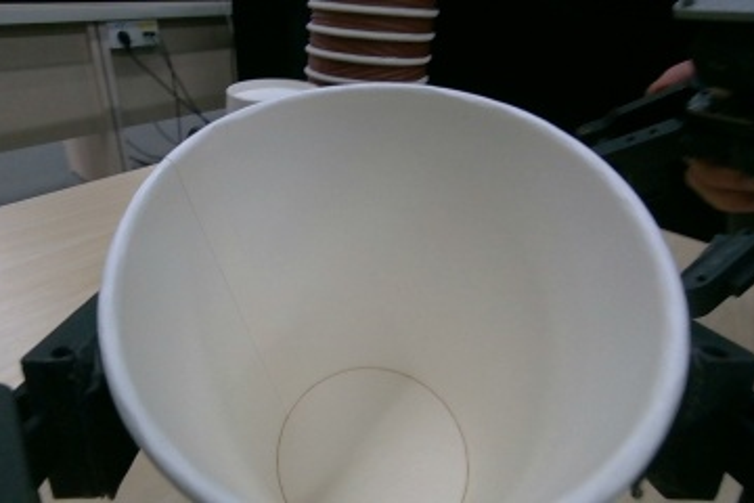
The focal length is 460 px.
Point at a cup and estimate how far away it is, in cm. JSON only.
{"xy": [390, 283], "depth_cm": 12.3}
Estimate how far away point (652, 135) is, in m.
0.223
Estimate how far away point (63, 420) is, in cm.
6.6
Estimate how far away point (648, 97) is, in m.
0.238
